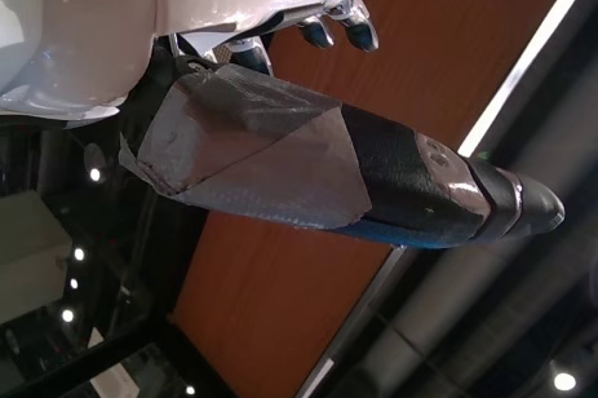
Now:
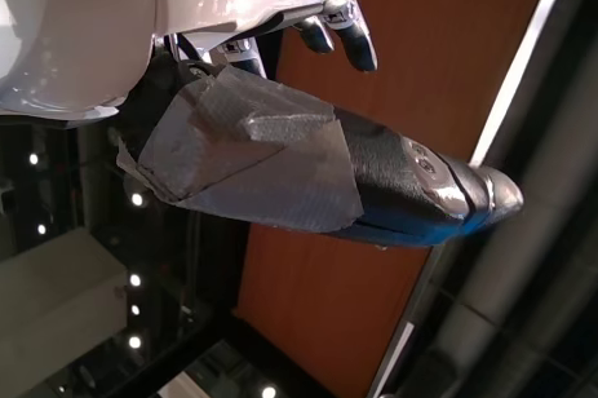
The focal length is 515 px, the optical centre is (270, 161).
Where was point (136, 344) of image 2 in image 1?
[68, 317]
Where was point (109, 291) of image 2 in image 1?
[50, 260]
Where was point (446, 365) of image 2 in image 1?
[369, 385]
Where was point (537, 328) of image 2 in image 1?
[459, 365]
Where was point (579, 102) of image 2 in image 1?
[534, 159]
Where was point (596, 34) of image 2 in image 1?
[561, 99]
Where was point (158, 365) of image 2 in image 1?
[87, 357]
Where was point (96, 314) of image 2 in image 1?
[33, 281]
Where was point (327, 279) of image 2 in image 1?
[263, 304]
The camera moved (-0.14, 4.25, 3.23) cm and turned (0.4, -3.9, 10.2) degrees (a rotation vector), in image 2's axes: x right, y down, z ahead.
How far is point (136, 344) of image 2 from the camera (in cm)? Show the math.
Match in image 1: (68, 317)
Lens distortion: small
Corrected for the turn = (68, 317) rotated by (-0.4, 3.9, -10.2) degrees = (137, 347)
Parallax in y = 347 - 344 = 3 px, too small to triangulate
Depth by eye ≈ 474.0 cm
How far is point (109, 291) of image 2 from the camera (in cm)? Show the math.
Match in image 1: (50, 260)
Lens distortion: small
Corrected for the turn = (50, 260) rotated by (-0.4, 3.9, -10.2) degrees = (110, 295)
Parallax in y = 295 - 291 = 4 px, too small to triangulate
Depth by eye ≈ 488.1 cm
